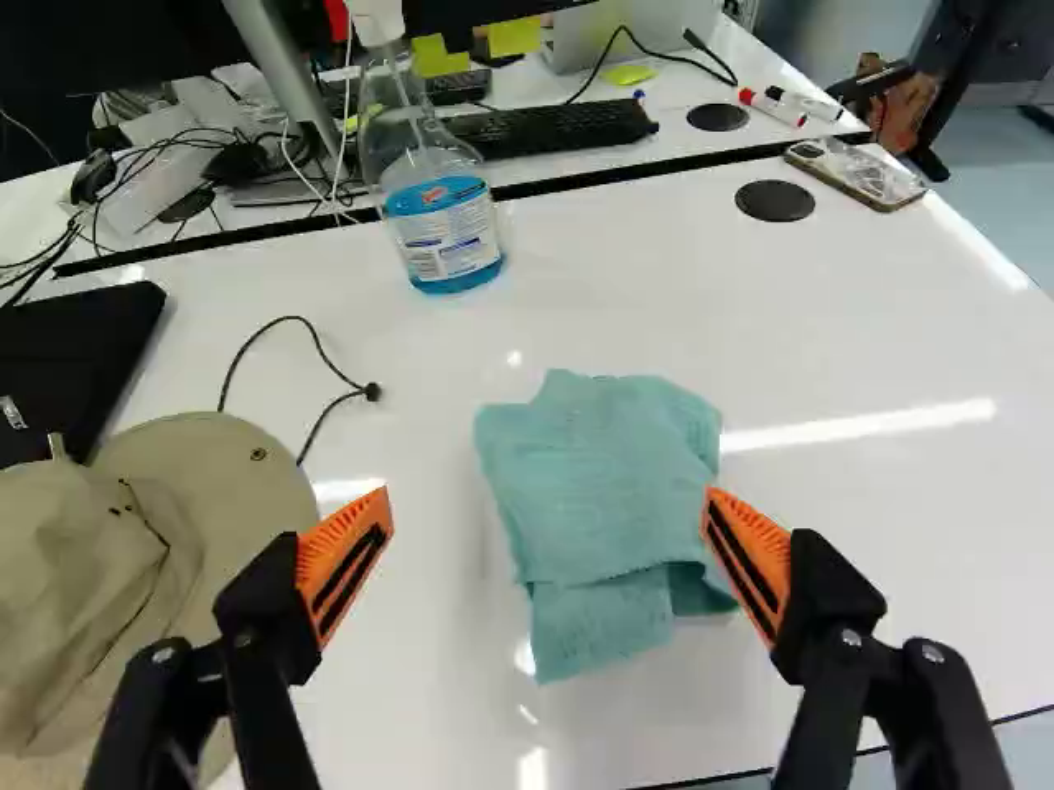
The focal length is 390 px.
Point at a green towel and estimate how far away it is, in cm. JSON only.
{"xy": [611, 496], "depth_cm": 22.7}
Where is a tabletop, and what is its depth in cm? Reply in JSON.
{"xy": [890, 313], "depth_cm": 37.0}
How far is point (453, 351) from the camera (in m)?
0.39
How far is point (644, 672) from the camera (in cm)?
23.6
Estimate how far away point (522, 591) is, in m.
0.27
